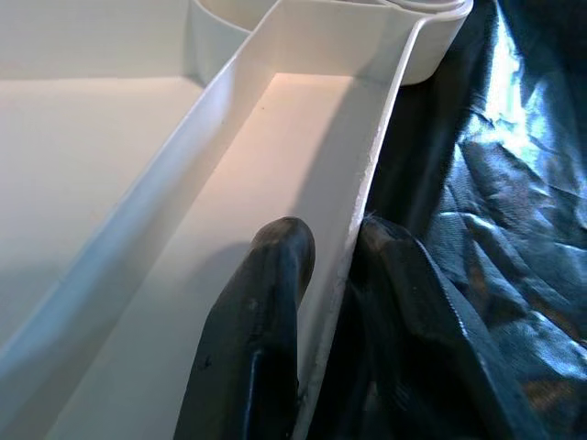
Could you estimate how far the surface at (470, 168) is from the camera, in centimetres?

17.1

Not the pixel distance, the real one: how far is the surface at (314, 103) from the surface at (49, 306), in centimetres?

14.1

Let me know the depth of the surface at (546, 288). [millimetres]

137

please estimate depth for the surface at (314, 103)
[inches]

7.3

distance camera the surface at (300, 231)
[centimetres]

8.9

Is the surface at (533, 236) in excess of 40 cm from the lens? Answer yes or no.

No

